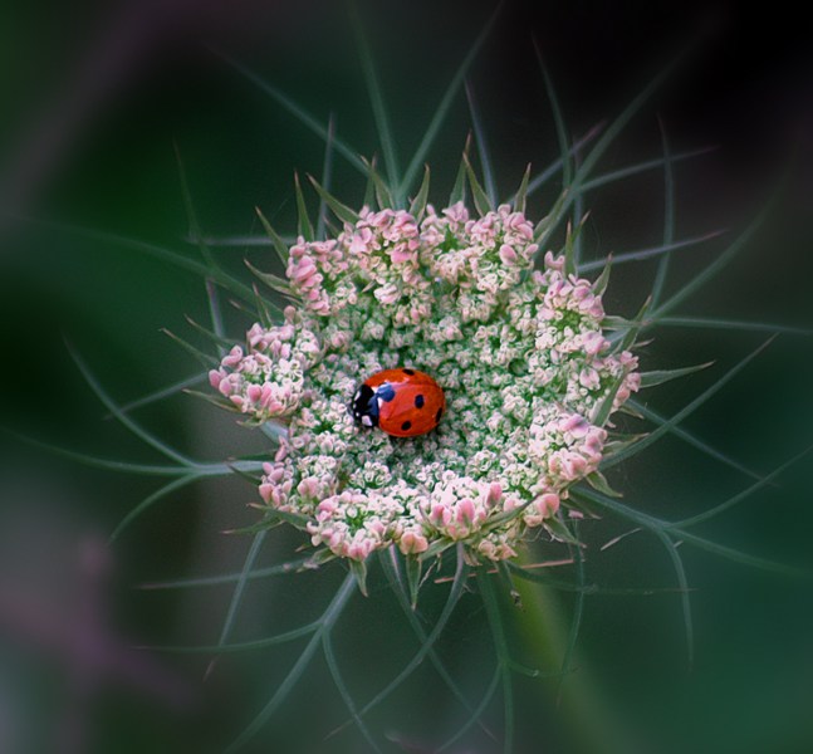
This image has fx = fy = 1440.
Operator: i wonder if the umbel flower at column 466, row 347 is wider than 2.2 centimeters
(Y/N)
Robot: Y.
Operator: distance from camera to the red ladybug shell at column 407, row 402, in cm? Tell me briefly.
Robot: The depth is 11.3 centimeters.
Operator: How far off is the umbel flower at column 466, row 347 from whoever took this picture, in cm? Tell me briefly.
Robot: Depth: 12.1 centimeters.
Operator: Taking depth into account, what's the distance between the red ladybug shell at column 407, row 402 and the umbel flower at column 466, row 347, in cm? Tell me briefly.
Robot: roughly 1.1 centimeters
